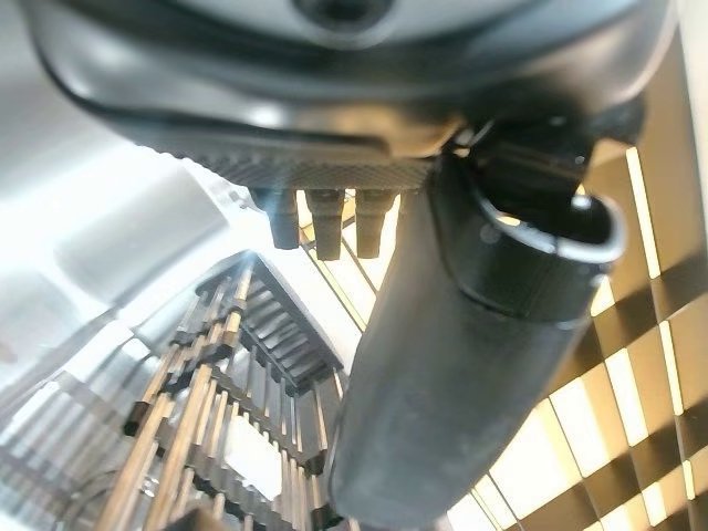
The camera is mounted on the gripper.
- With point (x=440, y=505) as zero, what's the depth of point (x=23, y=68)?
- 23.7 cm
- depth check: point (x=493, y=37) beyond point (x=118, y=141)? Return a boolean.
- False
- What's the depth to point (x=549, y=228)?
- 5.6 cm
